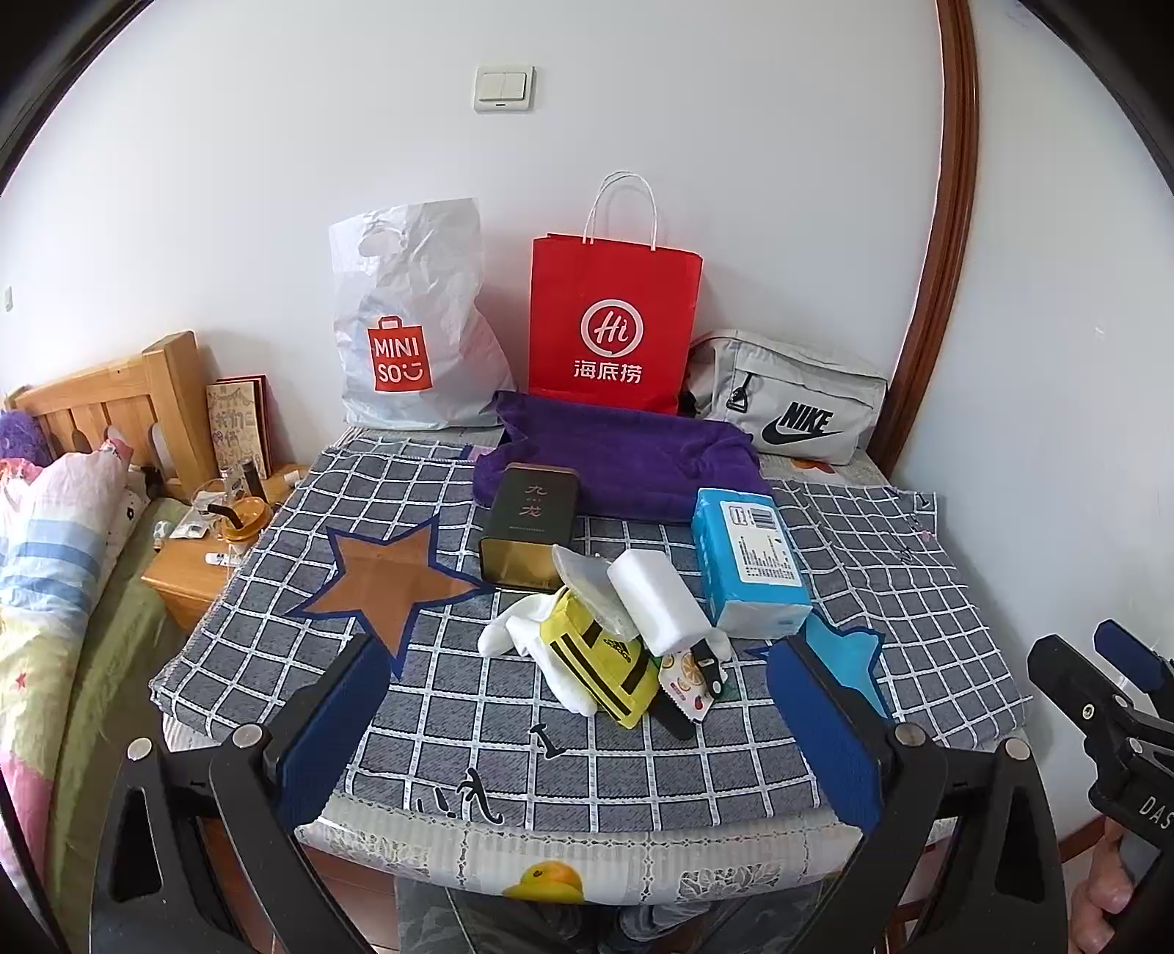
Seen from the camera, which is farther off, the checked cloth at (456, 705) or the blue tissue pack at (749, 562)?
blue tissue pack
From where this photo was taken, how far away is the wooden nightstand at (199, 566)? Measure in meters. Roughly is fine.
0.57
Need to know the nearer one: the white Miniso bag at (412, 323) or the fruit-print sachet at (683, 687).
fruit-print sachet
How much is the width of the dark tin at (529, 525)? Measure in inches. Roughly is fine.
3
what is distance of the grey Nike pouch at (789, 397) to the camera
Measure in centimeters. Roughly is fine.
62
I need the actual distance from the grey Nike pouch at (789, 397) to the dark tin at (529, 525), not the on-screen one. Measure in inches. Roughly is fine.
18
